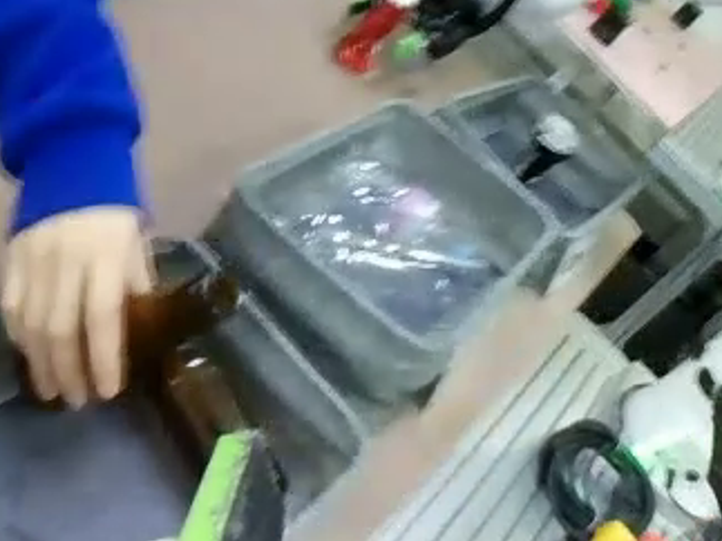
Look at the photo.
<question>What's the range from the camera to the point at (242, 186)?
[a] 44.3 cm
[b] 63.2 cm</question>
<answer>[b] 63.2 cm</answer>
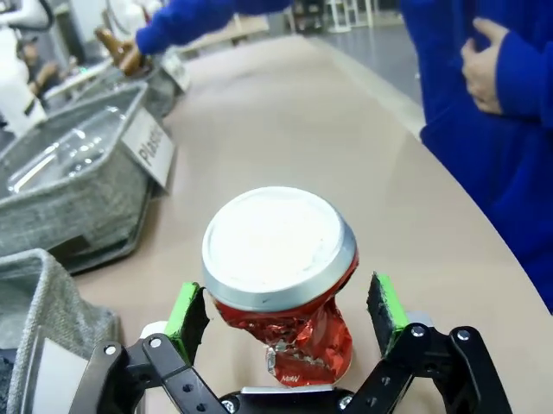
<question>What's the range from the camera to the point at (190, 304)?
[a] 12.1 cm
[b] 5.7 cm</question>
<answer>[a] 12.1 cm</answer>
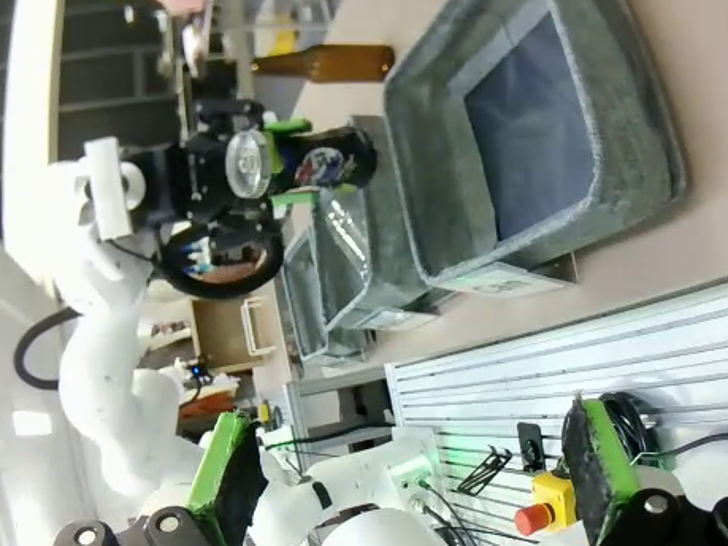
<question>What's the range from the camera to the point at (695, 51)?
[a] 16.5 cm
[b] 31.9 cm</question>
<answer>[b] 31.9 cm</answer>
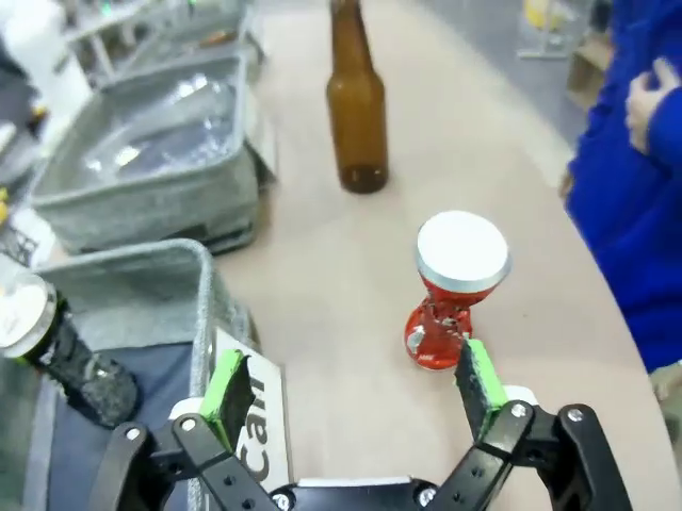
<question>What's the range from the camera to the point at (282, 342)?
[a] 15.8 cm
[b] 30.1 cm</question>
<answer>[b] 30.1 cm</answer>
